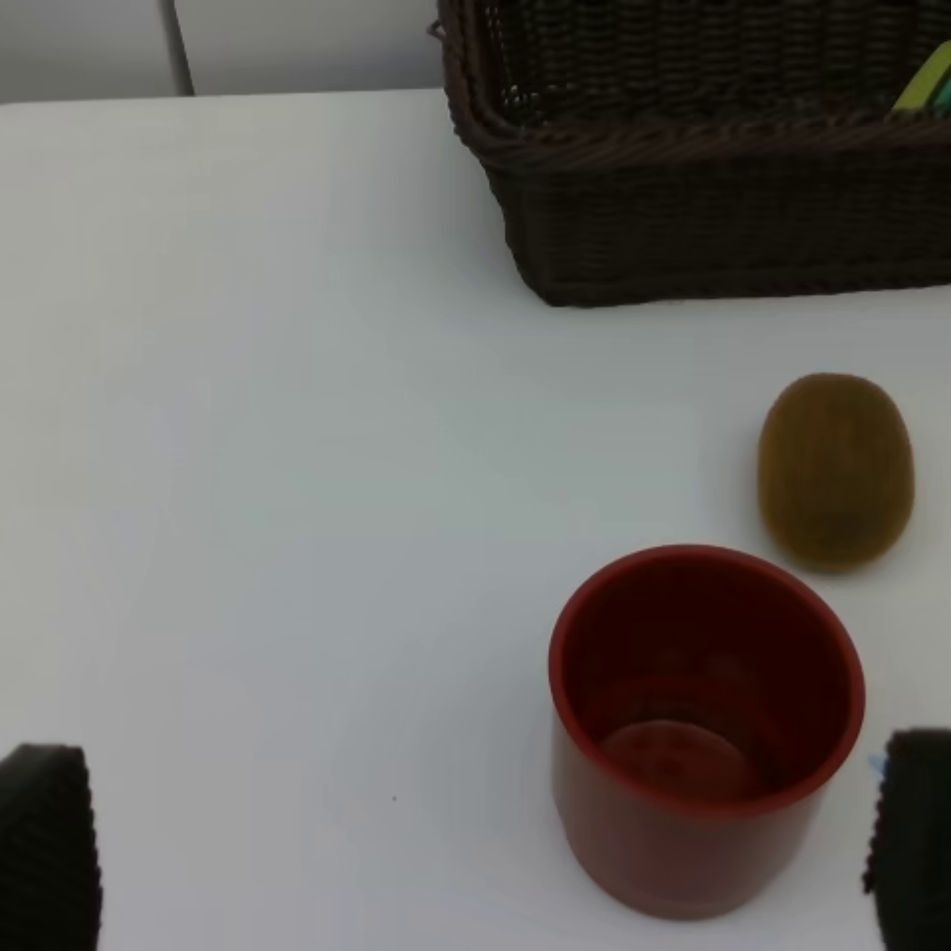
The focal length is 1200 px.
Question: In the camera image, if the gripper moves a little to the right, is it moving toward or away from the red cup?
Answer: Toward.

Question: In the camera's view, which way, left or right, should the red cup be pushed to move it away from the gripper?
Answer: Right.

Question: If you pan a magnifier downward starting at the photo's top edge, which of the red cup or the kiwi does it pass over first?
Answer: The kiwi.

Question: A scan reads the image's pixels row by row starting from the bottom. Which does it reach first, the red cup or the kiwi?
Answer: The red cup.

Question: Suppose the kiwi were carried across to the other side of the gripper. Would the gripper then be to the right of it, as the camera sees it?
Answer: Yes.

